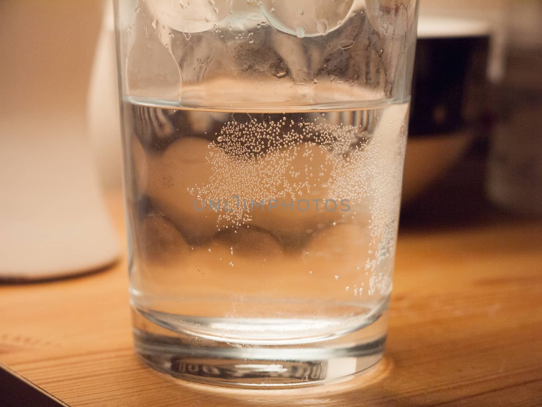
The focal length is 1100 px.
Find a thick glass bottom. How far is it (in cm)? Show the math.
Location: (258, 355)
Endpoints: (137, 350), (382, 355)
Size in pixels = sqrt((382 - 137)**2 + (355 - 350)**2) = 245 px
Actual size ~ 5.9 cm
Depth = focal length * actual size / size in pixels = 1100 * 5.9 / 245 = 26.5 cm
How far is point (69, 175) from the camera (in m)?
0.36
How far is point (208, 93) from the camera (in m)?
0.25
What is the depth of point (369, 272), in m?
0.27
